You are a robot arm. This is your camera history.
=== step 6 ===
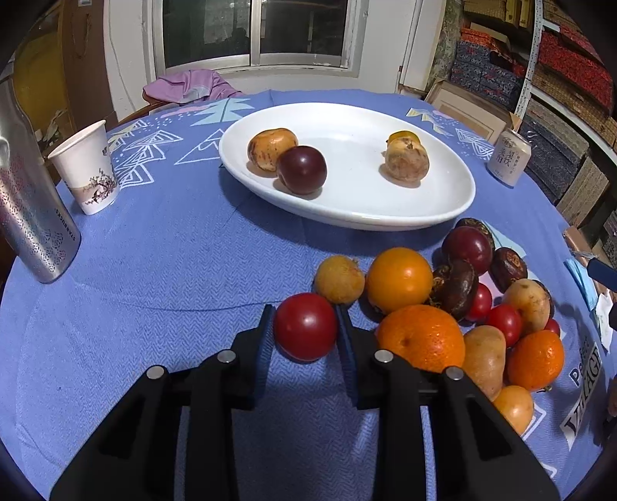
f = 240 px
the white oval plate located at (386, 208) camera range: 18.7 cm
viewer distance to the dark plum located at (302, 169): 16.2 cm
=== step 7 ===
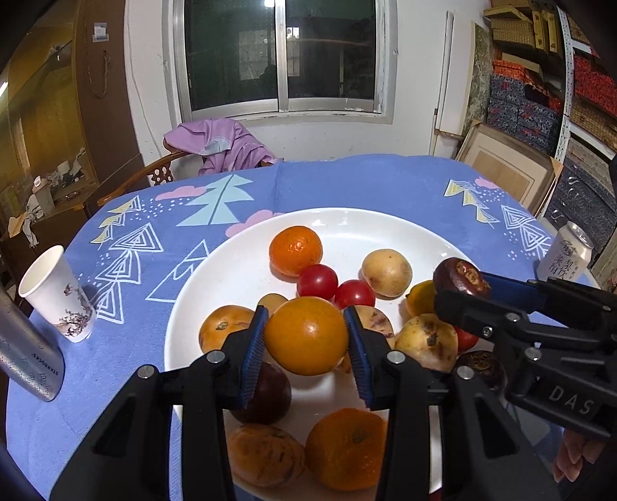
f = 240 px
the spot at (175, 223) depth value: 28.8 cm
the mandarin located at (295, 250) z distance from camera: 19.1 cm
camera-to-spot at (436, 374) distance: 6.9 cm
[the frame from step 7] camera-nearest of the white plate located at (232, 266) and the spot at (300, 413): The spot at (300, 413)
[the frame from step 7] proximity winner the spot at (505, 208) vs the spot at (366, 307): The spot at (366, 307)
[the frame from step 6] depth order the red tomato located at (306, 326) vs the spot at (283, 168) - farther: The spot at (283, 168)
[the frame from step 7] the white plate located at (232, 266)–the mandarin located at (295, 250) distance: 6.0 cm
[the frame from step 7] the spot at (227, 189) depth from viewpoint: 34.9 cm
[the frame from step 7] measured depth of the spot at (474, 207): 31.4 cm
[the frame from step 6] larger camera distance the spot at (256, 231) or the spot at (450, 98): The spot at (450, 98)
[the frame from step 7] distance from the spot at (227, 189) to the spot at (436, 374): 35.9 cm
